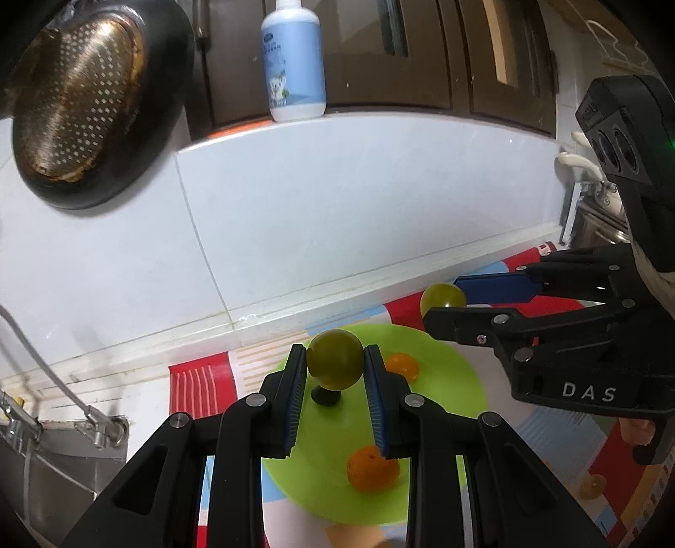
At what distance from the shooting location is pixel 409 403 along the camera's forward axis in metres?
0.073

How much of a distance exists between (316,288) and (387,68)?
0.308 meters

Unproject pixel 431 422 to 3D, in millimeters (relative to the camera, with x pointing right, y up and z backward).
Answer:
(28, -40, -64)

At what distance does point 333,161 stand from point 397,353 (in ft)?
0.663

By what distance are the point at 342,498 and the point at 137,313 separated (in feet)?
0.944

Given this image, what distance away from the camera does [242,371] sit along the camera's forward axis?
273mm

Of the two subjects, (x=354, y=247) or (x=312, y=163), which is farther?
(x=354, y=247)

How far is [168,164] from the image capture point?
17.9 centimetres

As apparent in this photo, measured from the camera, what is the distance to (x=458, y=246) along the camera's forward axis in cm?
35.4

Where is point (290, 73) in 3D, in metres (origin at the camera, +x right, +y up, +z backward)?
(-0.041, 0.196, -0.177)

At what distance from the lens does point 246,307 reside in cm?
29.0

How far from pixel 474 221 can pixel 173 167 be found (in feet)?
1.271

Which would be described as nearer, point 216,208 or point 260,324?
point 216,208

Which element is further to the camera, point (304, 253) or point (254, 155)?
point (304, 253)

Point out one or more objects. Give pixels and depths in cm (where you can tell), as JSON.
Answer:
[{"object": "small dark fruit", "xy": [325, 397], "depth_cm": 22.6}, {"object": "blue bottle", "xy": [293, 59]}, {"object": "round green fruit", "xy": [336, 366], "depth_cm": 10.7}, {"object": "lime green plate", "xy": [443, 380], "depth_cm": 23.4}, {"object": "metal strainer", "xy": [80, 106]}, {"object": "small orange fruit", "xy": [592, 485]}]

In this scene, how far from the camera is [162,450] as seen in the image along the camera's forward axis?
1.94 inches

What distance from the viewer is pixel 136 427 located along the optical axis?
212mm

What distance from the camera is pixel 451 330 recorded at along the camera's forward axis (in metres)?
0.116
